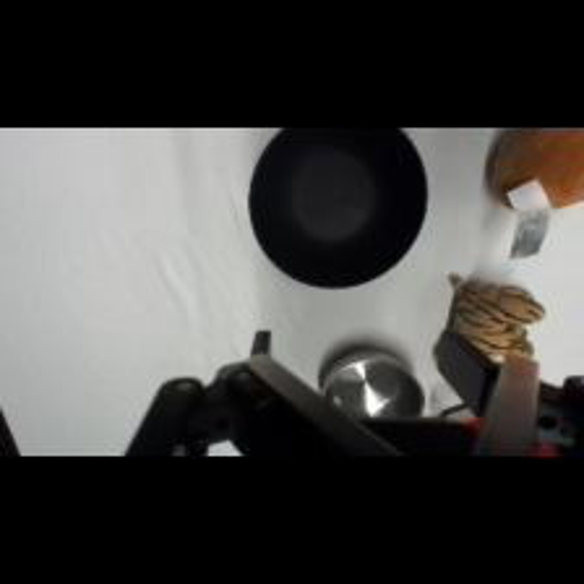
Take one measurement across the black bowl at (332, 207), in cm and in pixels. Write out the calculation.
Physical size ≈ 17.7 cm
Edge pixels: (251, 208), (426, 208)
Size in the image = 426 - 251 = 175 px
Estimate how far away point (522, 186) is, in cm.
29.4
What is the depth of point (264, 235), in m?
0.336
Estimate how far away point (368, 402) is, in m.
0.449
